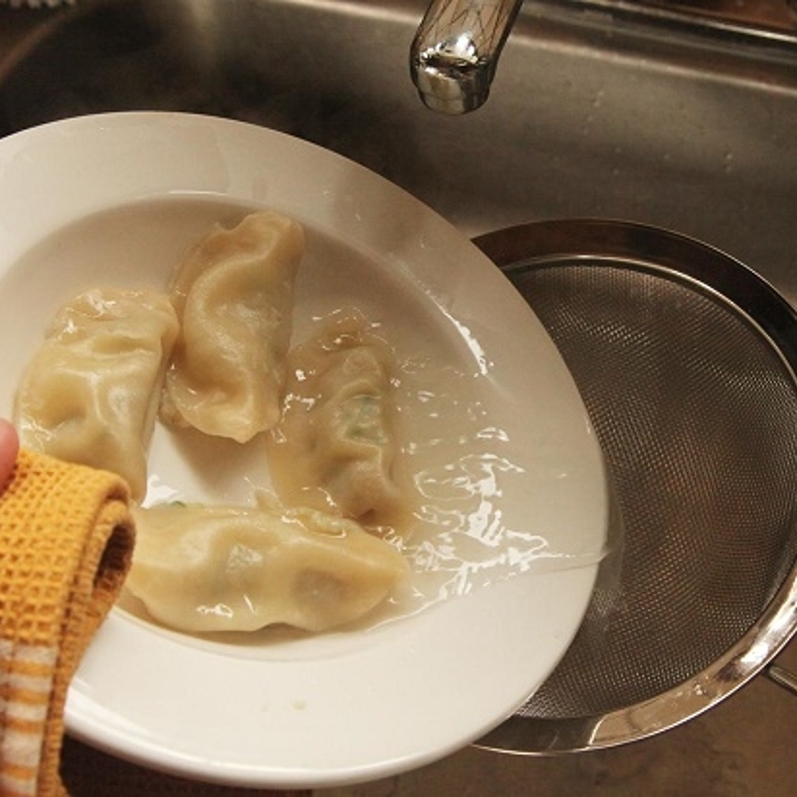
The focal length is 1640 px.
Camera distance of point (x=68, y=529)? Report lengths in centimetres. 40.7 centimetres.
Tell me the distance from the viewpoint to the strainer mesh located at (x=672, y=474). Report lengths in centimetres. The strainer mesh located at (x=672, y=474) sits about 59.7 centimetres away.
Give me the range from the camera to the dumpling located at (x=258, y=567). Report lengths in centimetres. 48.1 centimetres, roughly.
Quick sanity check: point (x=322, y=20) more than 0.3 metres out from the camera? Yes.
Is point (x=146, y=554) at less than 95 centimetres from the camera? Yes.
